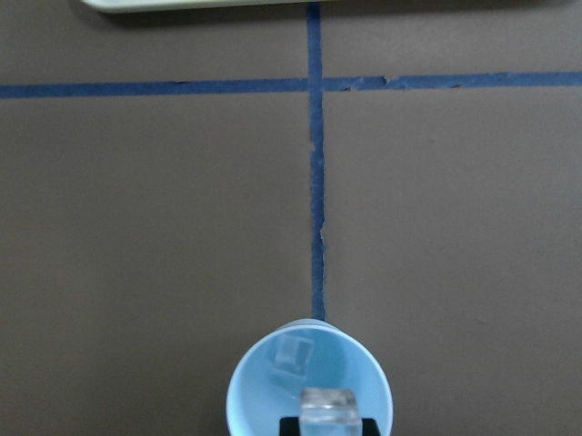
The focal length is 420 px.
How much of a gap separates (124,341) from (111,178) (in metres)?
0.112

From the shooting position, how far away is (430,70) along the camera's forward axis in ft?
0.960

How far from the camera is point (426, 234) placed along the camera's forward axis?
284 mm

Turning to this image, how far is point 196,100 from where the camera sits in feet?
0.969

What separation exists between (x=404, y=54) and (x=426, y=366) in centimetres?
21.4

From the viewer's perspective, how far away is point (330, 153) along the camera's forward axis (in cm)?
29.0

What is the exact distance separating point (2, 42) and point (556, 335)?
1.432ft

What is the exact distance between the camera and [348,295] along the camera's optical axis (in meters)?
0.283

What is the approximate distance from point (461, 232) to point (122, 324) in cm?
23.8

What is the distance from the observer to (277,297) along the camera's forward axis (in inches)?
11.17

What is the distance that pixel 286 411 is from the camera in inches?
10.33

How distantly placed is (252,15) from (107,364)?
0.859 ft

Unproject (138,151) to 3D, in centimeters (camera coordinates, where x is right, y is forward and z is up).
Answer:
(-10.7, 29.4, 4.6)

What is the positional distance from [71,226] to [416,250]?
0.237 metres

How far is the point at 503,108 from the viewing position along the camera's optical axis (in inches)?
11.39

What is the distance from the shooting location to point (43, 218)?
292 mm

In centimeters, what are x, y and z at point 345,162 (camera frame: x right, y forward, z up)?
(3.7, 28.9, 3.8)

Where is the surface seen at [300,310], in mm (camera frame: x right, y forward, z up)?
(6, 282, -63)
